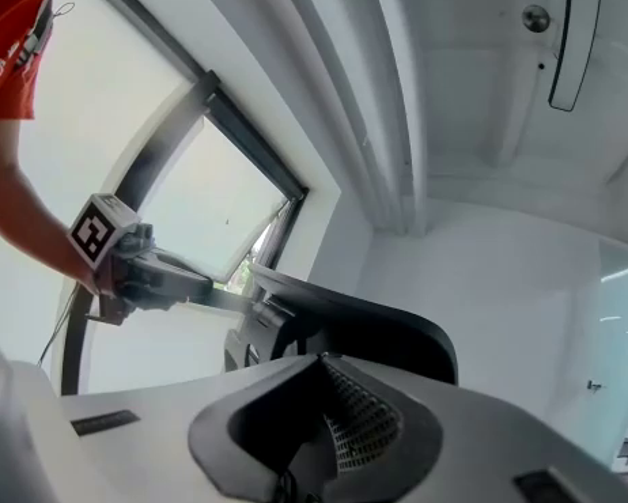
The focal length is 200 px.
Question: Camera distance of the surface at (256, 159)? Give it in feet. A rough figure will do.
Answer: 4 feet, roughly.

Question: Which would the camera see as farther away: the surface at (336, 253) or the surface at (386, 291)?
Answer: The surface at (386, 291) is farther.

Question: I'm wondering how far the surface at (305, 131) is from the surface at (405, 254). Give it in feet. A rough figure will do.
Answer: ~6 feet

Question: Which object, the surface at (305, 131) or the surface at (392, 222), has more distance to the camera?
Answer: The surface at (392, 222) is farther.

